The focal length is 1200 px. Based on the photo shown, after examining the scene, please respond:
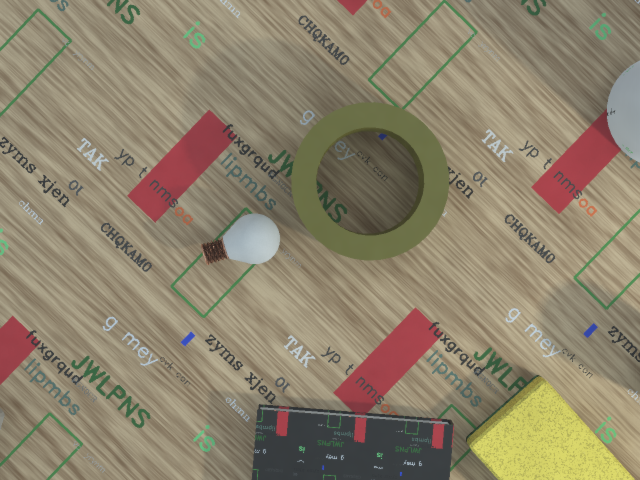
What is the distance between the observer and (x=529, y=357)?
0.90m

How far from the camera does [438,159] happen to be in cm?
84.3

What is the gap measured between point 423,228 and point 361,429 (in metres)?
0.15

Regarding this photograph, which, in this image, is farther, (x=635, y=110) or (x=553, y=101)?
(x=553, y=101)

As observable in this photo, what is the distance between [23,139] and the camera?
2.923 feet

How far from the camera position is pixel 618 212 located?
89.3 centimetres

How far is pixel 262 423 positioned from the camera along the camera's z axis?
34.47 inches

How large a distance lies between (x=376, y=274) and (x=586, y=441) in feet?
0.64

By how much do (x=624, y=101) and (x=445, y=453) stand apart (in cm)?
28.2

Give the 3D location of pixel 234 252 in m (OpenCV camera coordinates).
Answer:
(-0.061, 0.009, 0.864)

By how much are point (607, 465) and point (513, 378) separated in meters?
0.09

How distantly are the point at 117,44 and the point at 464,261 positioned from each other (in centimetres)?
30.3

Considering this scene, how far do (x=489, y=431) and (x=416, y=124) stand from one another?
22.8 centimetres

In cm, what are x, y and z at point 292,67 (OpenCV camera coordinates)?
(-2.0, -12.8, 88.9)

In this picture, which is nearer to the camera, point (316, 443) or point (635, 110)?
point (635, 110)

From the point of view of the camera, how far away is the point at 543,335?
896 mm

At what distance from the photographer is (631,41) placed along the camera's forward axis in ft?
2.92

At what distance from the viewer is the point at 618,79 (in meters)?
0.88

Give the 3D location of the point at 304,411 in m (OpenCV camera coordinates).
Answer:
(-0.012, 0.127, 0.893)

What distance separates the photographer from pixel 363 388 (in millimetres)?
897
